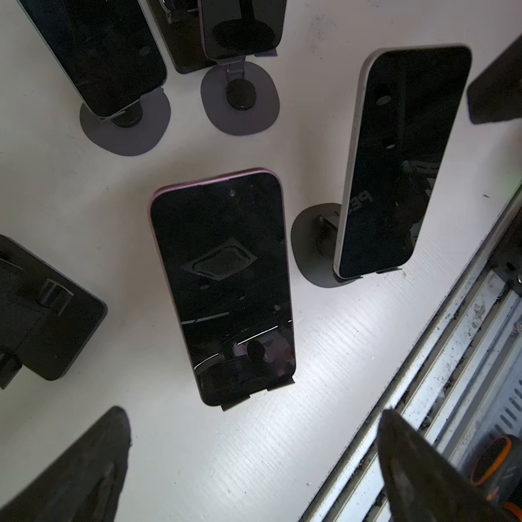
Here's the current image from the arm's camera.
How far do the fingertips need to slide left or right to match up with the taller dark phone at (242, 26)?
0.4 inches to the left
Vertical offset of the taller dark phone at (242, 26) w.r.t. gripper axis, end-effector frame.
5.5 inches up
distance camera the taller dark phone at (242, 26)
9.3 inches
